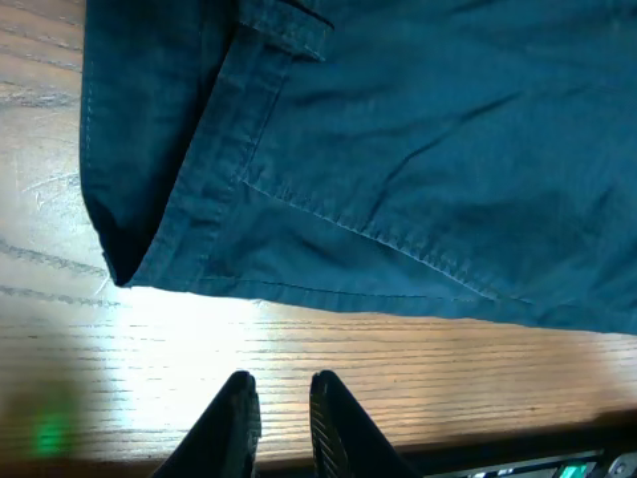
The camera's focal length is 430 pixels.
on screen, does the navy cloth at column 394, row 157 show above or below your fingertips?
In the picture, the navy cloth at column 394, row 157 is above the fingertips.

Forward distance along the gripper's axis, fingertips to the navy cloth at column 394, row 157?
11.3 cm in the pointing direction.

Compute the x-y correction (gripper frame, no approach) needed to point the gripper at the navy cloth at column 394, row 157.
Aligning the claw with the navy cloth at column 394, row 157 in gripper coordinates takes 4.8 cm right and 2.2 cm up.

